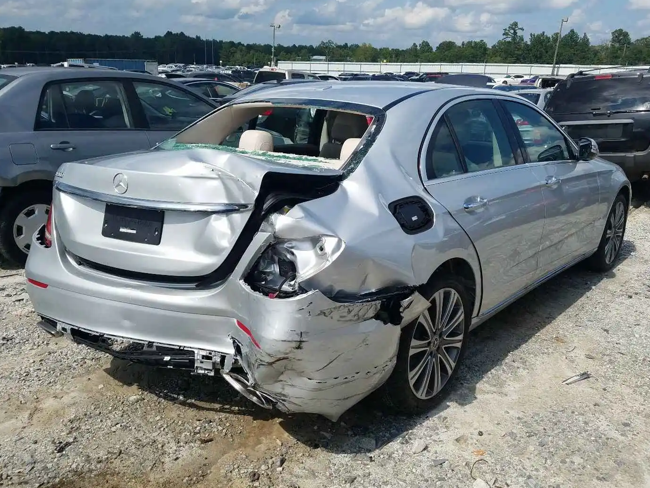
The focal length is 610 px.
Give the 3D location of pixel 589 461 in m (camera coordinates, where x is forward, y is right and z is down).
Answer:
(2.99, 1.32, 1.08)

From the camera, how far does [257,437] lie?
3.15 m

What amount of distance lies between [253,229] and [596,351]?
2840 millimetres

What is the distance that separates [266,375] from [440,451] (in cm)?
106

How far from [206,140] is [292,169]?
1.71 m

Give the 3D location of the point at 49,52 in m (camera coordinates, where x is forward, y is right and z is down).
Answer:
(61.39, -27.08, -18.80)

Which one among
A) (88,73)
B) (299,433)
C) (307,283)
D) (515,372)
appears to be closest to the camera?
(307,283)

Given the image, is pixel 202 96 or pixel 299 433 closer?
pixel 299 433

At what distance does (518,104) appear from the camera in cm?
453

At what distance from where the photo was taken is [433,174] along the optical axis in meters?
3.39

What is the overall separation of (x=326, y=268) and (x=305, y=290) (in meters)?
0.13

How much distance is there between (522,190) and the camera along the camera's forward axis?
13.1ft

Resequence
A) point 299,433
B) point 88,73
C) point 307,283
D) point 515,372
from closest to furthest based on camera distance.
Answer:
point 307,283 < point 299,433 < point 515,372 < point 88,73

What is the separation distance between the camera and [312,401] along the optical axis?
2.72 metres

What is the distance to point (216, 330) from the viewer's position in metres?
2.74

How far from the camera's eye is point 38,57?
5558 centimetres

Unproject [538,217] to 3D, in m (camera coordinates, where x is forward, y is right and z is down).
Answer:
(4.17, 1.47, -0.18)

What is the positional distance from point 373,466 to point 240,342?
922 millimetres

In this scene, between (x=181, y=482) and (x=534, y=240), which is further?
(x=534, y=240)

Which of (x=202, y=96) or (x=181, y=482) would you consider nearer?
(x=181, y=482)

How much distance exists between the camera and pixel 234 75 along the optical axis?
1319 inches

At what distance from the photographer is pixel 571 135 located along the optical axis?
8.80 m

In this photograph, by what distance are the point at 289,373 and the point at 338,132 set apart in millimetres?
1845
